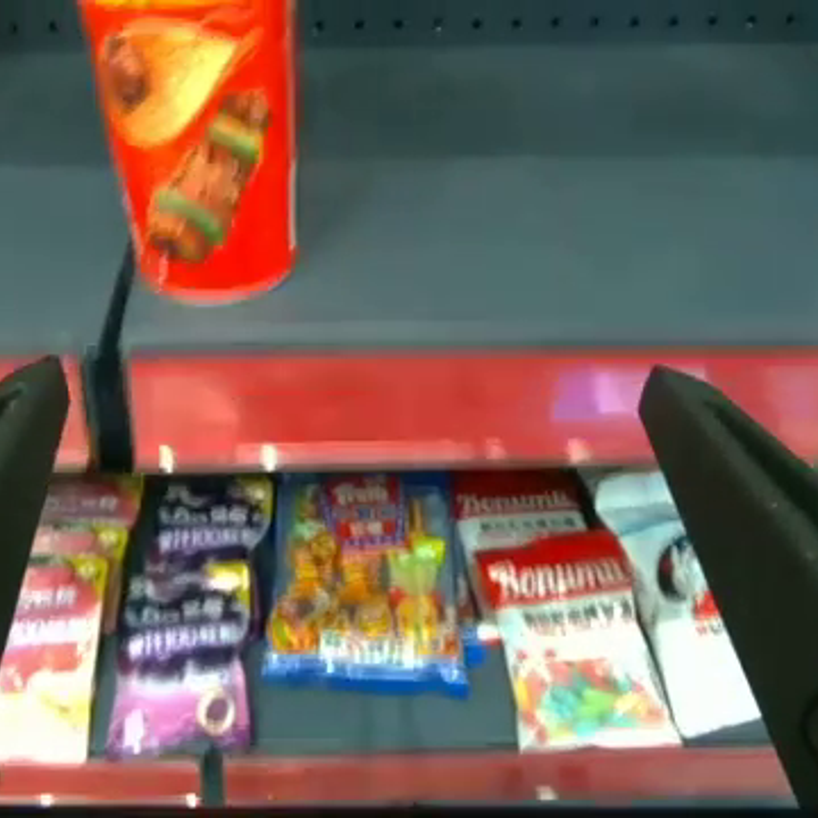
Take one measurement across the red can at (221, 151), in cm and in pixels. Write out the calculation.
True size ~ 6.1 cm
Opposite edges: (112, 151), (294, 151)
Size in the image = 294 - 112 = 182 px
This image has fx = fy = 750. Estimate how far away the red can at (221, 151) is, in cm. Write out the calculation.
Distance from the camera = focal length * true size / size in the image = 750 * 6.1 / 182 = 25.1 cm
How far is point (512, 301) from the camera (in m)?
0.281
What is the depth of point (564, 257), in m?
0.303
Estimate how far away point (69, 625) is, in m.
0.602
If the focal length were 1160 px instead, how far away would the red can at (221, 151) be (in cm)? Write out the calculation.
Distance from the camera = focal length * true size / size in the image = 1160 * 6.1 / 182 = 38.9 cm
